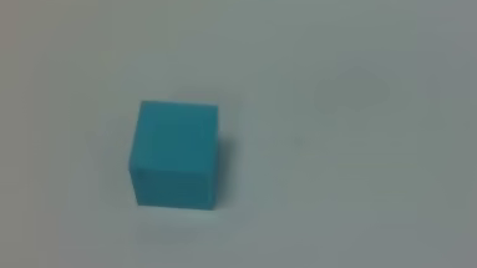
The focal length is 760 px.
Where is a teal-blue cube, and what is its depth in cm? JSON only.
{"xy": [173, 163], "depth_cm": 37.1}
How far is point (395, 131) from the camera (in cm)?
42.8
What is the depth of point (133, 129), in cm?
42.3
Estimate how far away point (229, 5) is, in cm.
48.4
